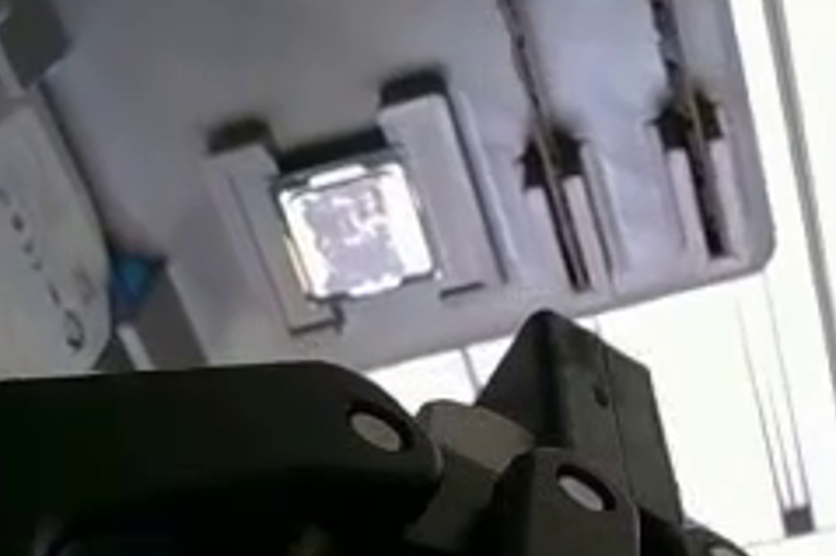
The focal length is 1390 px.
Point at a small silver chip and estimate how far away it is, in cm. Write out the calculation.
Location: (358, 243)
Opposite edges: (339, 164), (372, 297)
Size in pixels = √((372 − 339)² + (297 − 164)²) = 137 px
True size ≈ 3.6 cm
Depth = focal length × true size / size in pixels = 1390 × 3.6 / 137 = 36.5 cm
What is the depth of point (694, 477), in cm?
41.7
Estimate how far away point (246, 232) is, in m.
0.361
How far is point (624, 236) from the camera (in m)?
0.366
